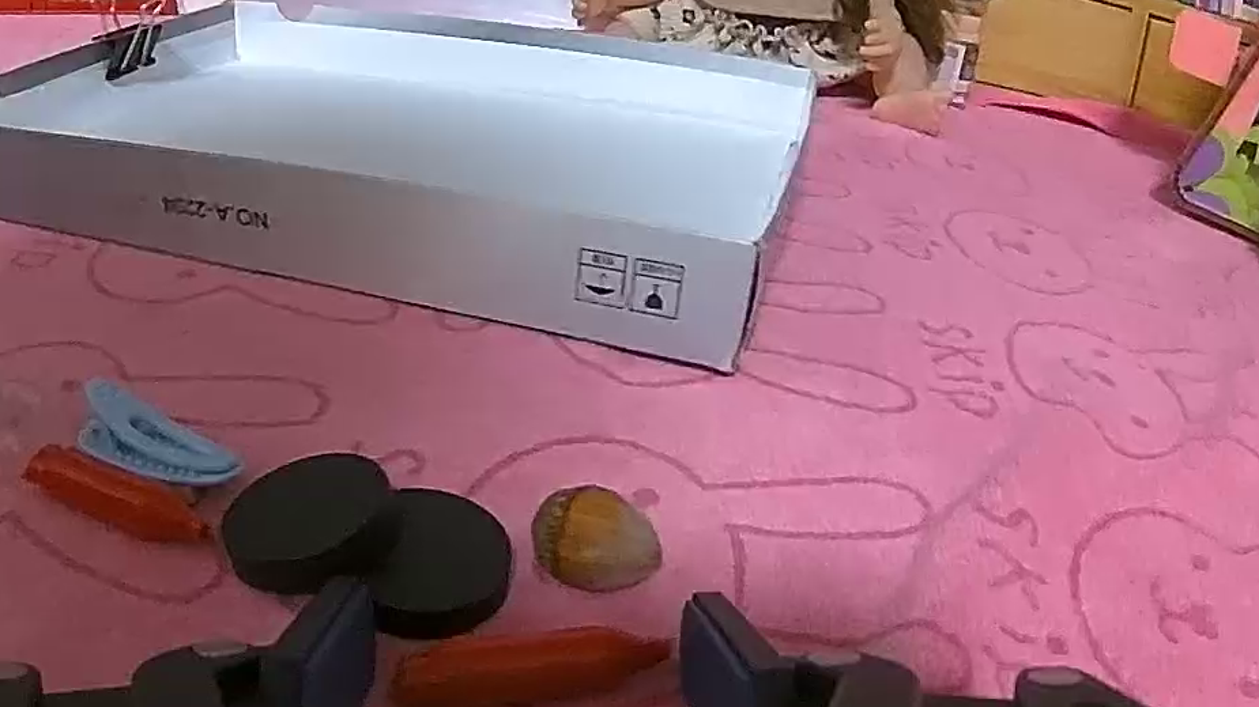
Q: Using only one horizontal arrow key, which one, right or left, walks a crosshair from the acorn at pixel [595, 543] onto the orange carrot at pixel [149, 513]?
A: left
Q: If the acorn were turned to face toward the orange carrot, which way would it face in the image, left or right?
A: left
